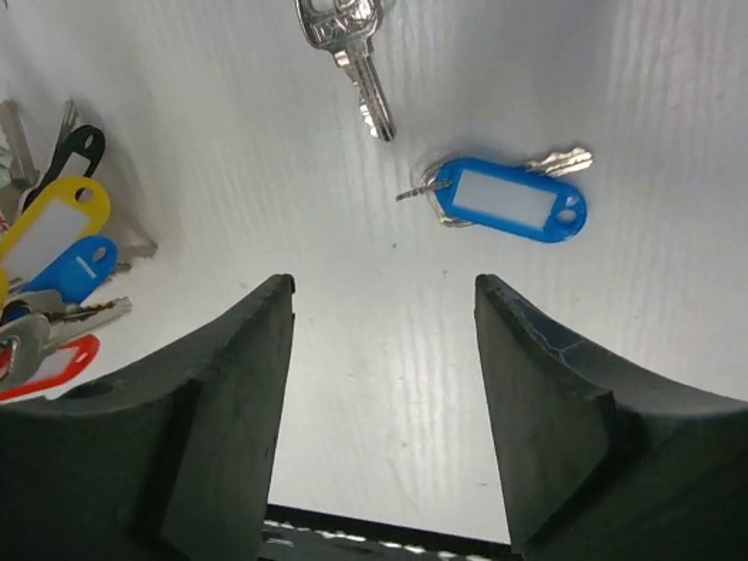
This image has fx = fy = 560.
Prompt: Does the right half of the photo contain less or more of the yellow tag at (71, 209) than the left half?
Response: less

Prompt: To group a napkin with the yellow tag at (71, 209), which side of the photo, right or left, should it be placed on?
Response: left

